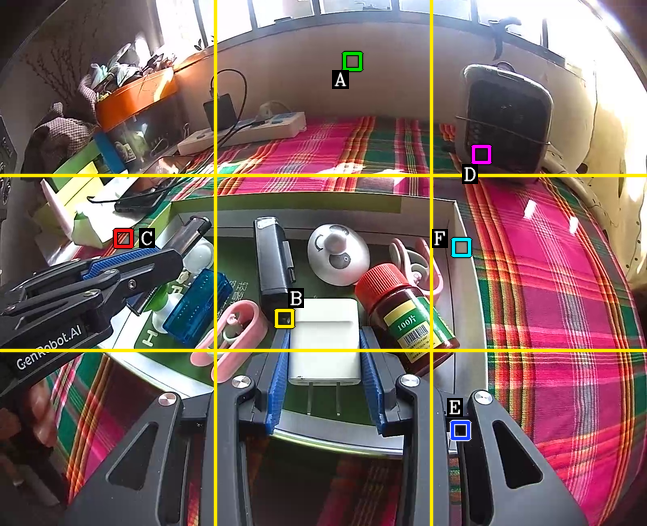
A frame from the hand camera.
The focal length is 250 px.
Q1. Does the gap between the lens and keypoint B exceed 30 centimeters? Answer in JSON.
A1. {"result": false}

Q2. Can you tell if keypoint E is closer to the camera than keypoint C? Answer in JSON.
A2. {"result": true}

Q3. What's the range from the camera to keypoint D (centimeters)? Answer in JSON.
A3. {"result_cm": 21.7}

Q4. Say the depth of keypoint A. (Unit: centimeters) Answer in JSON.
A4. {"result_cm": 32.2}

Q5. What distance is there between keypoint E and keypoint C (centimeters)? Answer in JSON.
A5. {"result_cm": 36.4}

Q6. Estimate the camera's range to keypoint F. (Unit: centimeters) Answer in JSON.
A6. {"result_cm": 12.8}

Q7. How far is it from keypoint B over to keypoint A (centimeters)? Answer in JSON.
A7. {"result_cm": 44.5}

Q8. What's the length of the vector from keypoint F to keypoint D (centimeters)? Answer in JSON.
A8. {"result_cm": 17.9}

